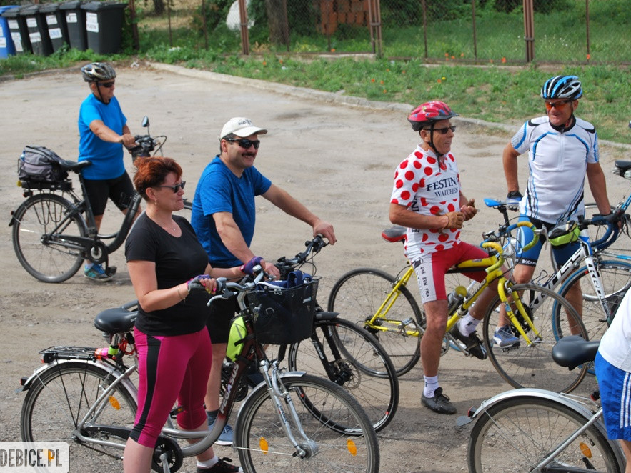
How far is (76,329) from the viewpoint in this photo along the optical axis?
7.13m

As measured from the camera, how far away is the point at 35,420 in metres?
4.80

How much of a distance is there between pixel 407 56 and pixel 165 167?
14803mm

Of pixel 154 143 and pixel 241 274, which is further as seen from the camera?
pixel 154 143

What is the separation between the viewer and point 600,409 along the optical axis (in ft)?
12.6

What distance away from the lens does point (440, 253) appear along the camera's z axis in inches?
222

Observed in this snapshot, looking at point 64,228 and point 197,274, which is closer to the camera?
point 197,274

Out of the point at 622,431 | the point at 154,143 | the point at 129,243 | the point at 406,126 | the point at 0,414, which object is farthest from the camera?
the point at 406,126

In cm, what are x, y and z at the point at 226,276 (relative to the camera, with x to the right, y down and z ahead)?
(-52, 23, 490)

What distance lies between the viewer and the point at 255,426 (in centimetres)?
454

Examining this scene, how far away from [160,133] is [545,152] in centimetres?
939

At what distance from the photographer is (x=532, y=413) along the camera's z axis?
13.0ft

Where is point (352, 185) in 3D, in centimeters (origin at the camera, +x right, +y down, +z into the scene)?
(50, -68, 1115)

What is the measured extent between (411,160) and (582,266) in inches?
59.3

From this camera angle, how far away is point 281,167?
1214 centimetres

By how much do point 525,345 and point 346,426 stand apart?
2145 millimetres

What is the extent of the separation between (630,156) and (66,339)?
775cm

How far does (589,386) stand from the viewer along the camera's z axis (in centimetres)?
572

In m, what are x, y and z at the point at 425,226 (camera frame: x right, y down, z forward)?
(0.73, -0.07, 5.51)

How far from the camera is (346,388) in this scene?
5.35m

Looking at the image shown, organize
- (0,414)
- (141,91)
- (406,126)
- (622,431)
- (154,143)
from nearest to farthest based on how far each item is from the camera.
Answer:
(622,431) → (0,414) → (154,143) → (406,126) → (141,91)

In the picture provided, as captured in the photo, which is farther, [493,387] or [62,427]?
[493,387]

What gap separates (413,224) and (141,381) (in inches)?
84.9
